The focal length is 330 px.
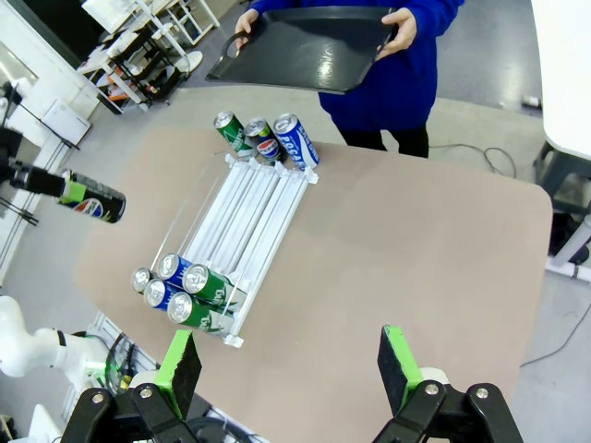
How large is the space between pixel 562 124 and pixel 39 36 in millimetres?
4481

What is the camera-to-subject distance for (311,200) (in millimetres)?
681

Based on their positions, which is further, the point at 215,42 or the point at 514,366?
the point at 215,42

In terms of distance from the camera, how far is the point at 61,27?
8.895ft

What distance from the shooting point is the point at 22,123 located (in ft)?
9.036

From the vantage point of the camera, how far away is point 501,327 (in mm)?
446

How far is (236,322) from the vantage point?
0.613m

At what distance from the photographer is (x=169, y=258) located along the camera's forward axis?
57.2cm

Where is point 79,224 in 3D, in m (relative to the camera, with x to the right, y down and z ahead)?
(-1.858, -0.042, 2.486)

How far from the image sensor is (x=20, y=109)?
2.676m

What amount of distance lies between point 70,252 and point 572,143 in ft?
10.275

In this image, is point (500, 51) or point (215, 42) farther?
point (215, 42)

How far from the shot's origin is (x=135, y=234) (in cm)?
86.0

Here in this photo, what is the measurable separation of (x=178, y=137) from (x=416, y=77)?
704mm

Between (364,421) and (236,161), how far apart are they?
62.6 cm

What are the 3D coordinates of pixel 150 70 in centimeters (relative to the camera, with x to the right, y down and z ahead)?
(-124.9, -136.8, 249.3)

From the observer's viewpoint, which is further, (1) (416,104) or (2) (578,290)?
(2) (578,290)

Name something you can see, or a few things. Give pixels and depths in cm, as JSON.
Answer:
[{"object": "whole tray", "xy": [296, 46], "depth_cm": 61.7}, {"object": "rack", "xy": [259, 217], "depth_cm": 70.6}]
